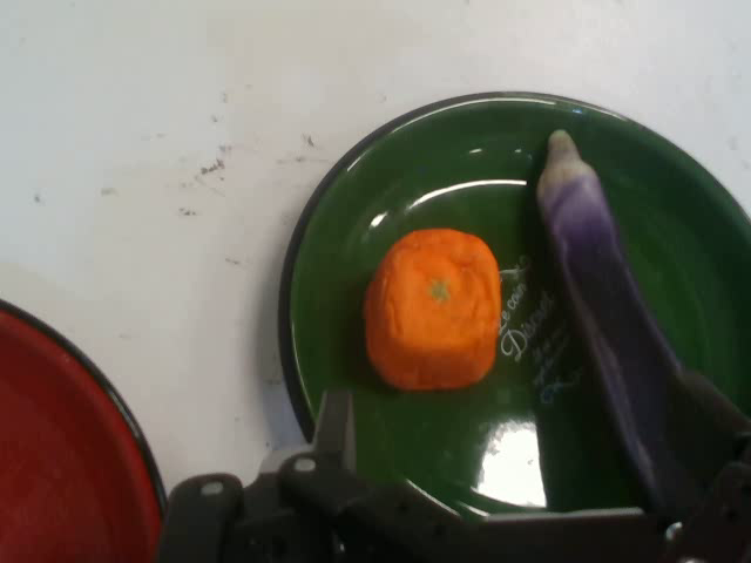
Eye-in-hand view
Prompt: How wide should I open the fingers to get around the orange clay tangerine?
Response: 0.056 m

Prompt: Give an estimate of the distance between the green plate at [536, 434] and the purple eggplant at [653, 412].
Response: 0.056 m

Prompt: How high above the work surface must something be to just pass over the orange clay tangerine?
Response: 0.050 m

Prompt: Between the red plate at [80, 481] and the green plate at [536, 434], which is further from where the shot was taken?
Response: the green plate

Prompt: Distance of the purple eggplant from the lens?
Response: 0.268 m

